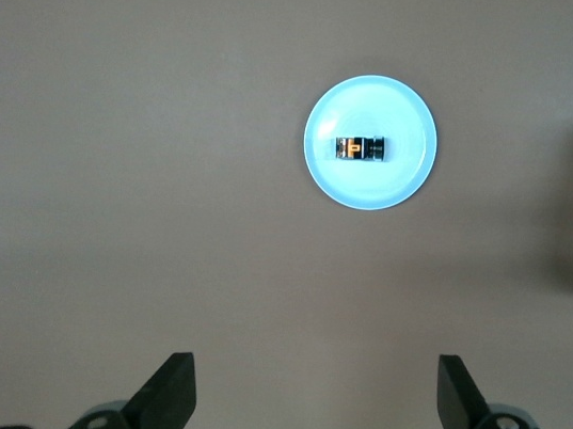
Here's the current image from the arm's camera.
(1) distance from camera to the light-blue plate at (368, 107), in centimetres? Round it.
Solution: Estimated at 58 centimetres.
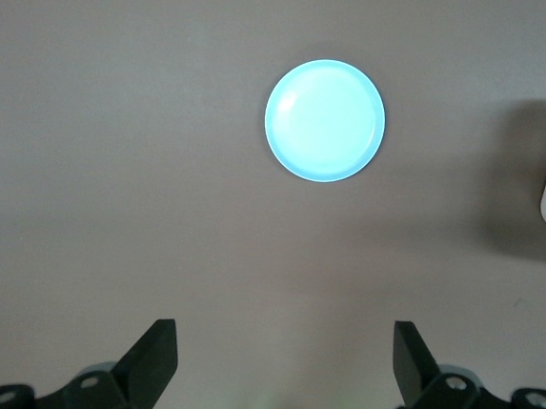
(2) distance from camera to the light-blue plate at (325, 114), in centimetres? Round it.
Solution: Estimated at 58 centimetres.
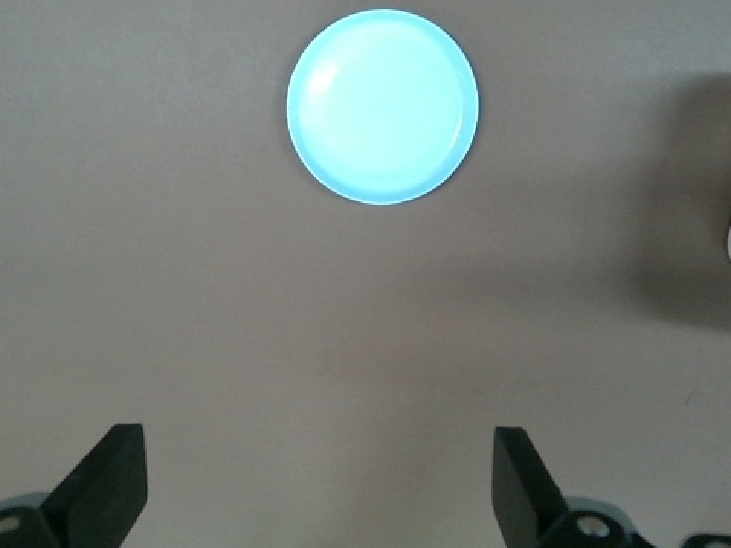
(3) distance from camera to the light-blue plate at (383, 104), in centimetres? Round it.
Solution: Estimated at 58 centimetres.
